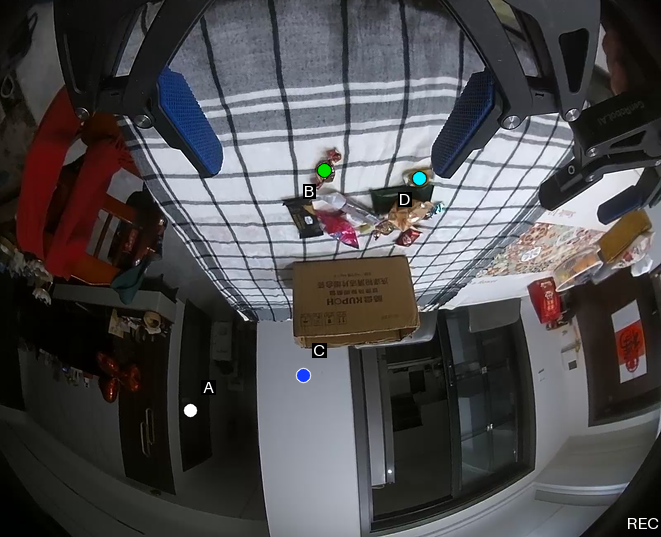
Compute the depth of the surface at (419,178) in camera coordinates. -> 31.3 centimetres
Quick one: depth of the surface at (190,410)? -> 232.8 centimetres
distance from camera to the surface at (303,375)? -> 148.1 centimetres
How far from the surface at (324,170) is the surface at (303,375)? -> 148.6 centimetres
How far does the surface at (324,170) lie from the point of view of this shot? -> 29.4 centimetres
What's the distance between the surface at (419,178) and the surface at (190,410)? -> 334.4 centimetres
